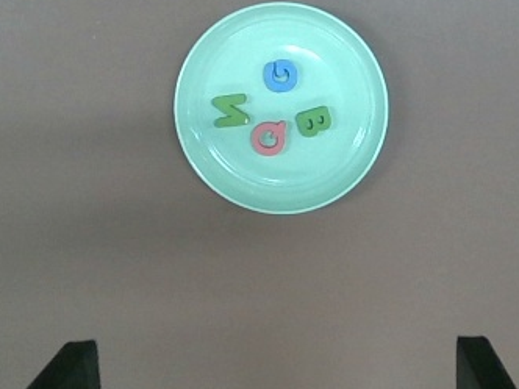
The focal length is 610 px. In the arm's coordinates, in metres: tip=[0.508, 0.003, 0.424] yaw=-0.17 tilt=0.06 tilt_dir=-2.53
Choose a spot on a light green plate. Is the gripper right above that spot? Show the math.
Light green plate: at (280, 91)
Spot straight below the gripper: (320, 121)
Gap right in the image ≈ -0.038 m
Gap up in the image ≈ 0.030 m
Image right, in the arm's axes = (cos(yaw), sin(yaw)) = (cos(-0.17), sin(-0.17)) = (0.986, -0.169)
Image up, in the arm's axes = (-sin(yaw), cos(yaw)) = (0.169, 0.986)
Move = gap right · image right + gap up · image up = -0.038 · (0.986, -0.169) + 0.030 · (0.169, 0.986) = (-0.032, 0.036) m
New position = tip + move = (0.508, 0.003) + (-0.032, 0.036) = (0.476, 0.039) m
Distance to move = √((-0.032)² + 0.036²) = 0.048 m
Lined up (within 0.02 m)? 0.048 ≥ 0.02, so no
